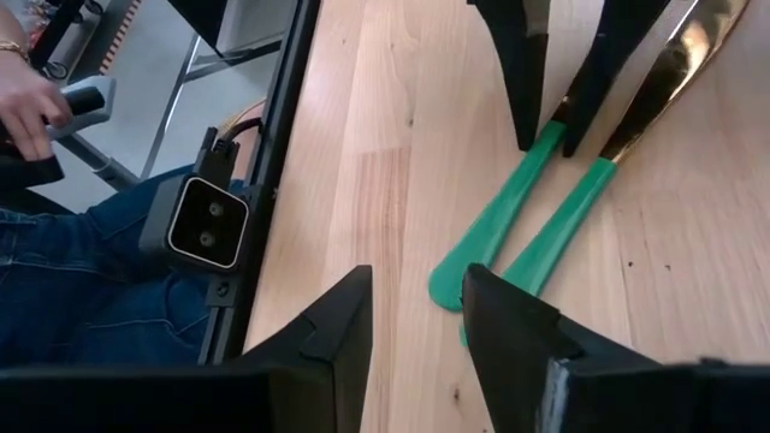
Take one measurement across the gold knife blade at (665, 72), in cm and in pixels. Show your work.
Actual size ≈ 1.7 cm
Opposite edges: (653, 64), (685, 86)
Size in the image = √((685 - 653)² + (86 - 64)²) = 39 px
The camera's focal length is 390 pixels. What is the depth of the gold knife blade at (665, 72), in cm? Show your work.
Depth = focal length · actual size / size in the image = 390 · 1.7 / 39 = 17.0 cm
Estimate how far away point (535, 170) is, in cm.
18.3
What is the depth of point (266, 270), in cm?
23.4
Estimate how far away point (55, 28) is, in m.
2.271
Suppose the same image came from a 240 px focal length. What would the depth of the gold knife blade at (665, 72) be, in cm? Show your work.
Depth = focal length · actual size / size in the image = 240 · 1.7 / 39 = 10.5 cm
